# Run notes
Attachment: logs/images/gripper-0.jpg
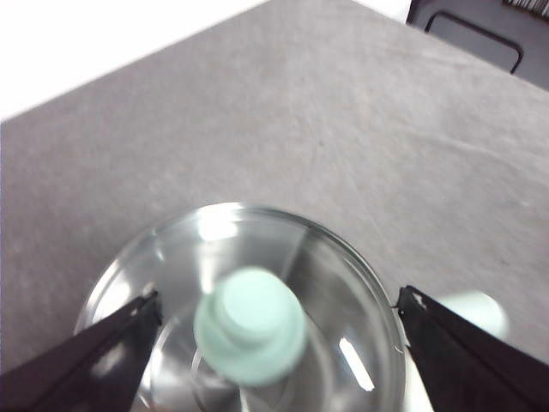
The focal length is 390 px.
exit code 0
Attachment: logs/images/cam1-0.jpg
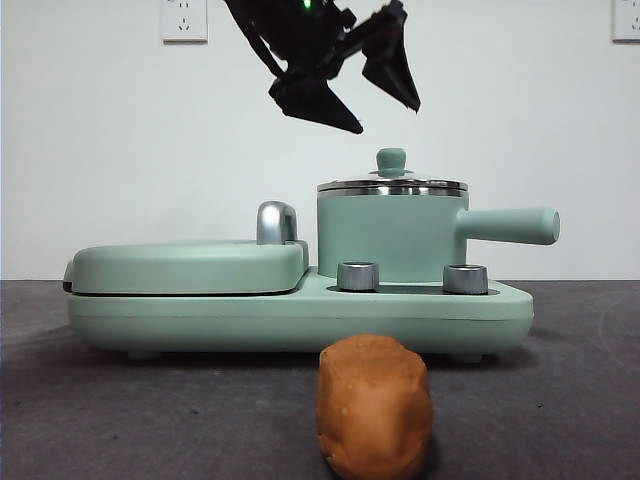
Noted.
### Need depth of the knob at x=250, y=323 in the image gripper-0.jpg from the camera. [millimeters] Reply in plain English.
The camera is separated from the knob at x=250, y=323 in the image gripper-0.jpg by 153mm.

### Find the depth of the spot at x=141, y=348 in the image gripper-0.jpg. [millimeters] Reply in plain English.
Measured from the camera, the spot at x=141, y=348 in the image gripper-0.jpg is 108mm away.

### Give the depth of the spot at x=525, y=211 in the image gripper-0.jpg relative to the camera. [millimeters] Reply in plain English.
Seen from the camera, the spot at x=525, y=211 in the image gripper-0.jpg lies at a depth of 464mm.

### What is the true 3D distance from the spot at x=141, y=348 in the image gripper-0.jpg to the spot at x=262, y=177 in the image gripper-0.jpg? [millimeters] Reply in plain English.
Between the spot at x=141, y=348 in the image gripper-0.jpg and the spot at x=262, y=177 in the image gripper-0.jpg, the distance is 351mm.

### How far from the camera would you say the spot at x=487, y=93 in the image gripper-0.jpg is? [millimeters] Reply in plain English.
The spot at x=487, y=93 in the image gripper-0.jpg has a depth from the camera of 610mm.

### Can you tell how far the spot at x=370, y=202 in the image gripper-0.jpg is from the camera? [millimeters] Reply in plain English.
The spot at x=370, y=202 in the image gripper-0.jpg sits 446mm from the camera.

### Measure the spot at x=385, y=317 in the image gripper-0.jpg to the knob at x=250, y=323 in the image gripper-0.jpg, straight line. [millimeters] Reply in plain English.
The distance from the spot at x=385, y=317 in the image gripper-0.jpg to the knob at x=250, y=323 in the image gripper-0.jpg is 82mm.

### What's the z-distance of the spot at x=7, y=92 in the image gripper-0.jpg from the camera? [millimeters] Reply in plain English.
The spot at x=7, y=92 in the image gripper-0.jpg lies at roughly 442mm from the camera.

